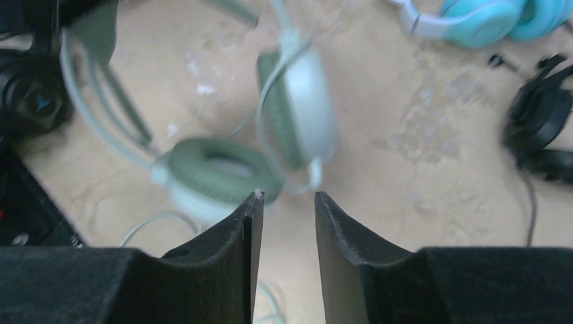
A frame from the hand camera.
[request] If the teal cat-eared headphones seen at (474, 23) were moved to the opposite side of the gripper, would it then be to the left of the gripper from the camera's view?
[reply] yes
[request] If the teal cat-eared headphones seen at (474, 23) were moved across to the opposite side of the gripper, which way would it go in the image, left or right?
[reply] left
